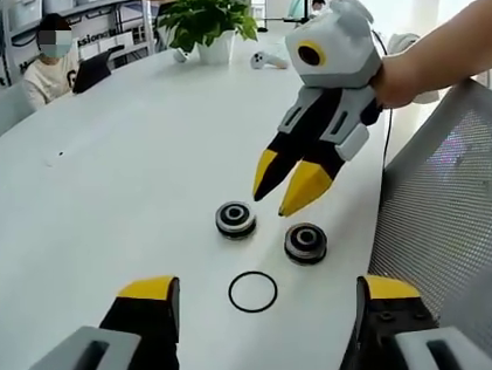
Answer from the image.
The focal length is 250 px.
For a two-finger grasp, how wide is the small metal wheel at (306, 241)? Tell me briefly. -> My estimate is 0.04 metres.
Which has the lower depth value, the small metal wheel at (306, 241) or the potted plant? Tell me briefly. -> The small metal wheel is nearer the lens.
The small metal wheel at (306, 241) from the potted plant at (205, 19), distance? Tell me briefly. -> It's about 0.78 metres.
